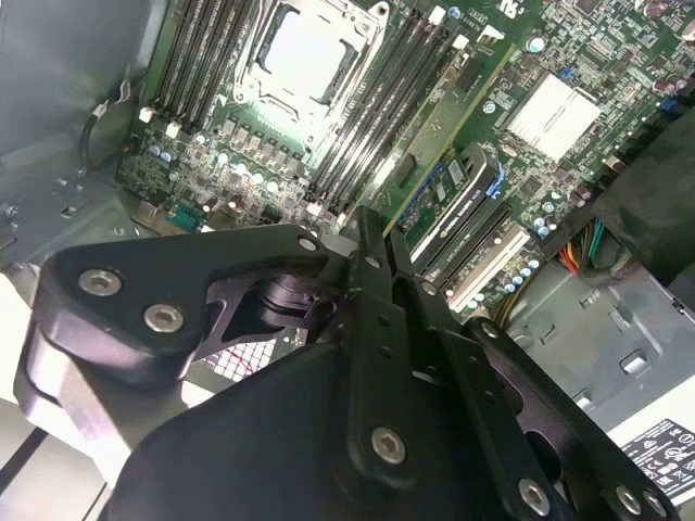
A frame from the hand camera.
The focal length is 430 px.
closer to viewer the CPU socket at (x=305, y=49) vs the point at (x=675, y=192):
the point at (x=675, y=192)
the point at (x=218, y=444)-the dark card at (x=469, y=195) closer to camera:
the point at (x=218, y=444)
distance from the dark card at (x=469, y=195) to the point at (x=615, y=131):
12.7 cm
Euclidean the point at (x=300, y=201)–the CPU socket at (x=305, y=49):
10.9 cm
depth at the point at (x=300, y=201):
33.4 cm
